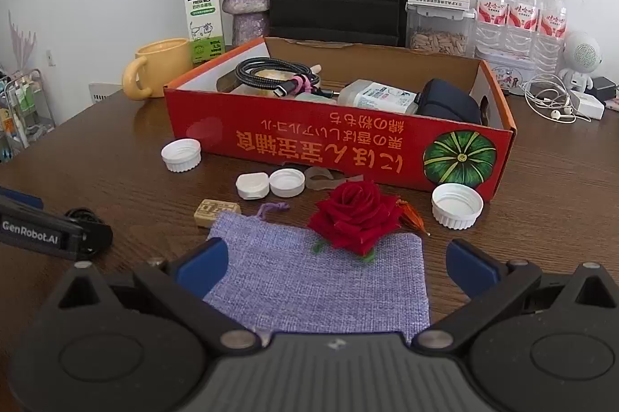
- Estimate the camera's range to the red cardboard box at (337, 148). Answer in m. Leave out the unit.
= 0.281
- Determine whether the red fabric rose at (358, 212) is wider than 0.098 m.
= no
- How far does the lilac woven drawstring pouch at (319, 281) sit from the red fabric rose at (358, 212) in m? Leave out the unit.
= 0.049
